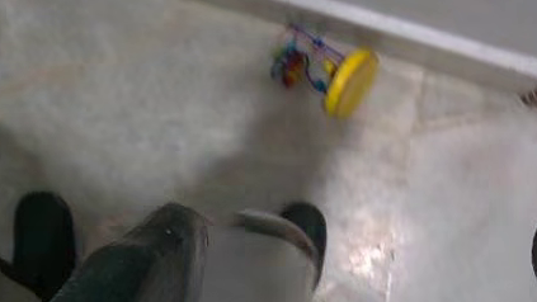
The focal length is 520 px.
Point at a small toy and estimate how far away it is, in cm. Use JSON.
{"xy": [344, 79], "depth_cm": 54.5}
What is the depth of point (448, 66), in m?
0.60
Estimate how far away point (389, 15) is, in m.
0.54
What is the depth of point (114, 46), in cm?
63.9
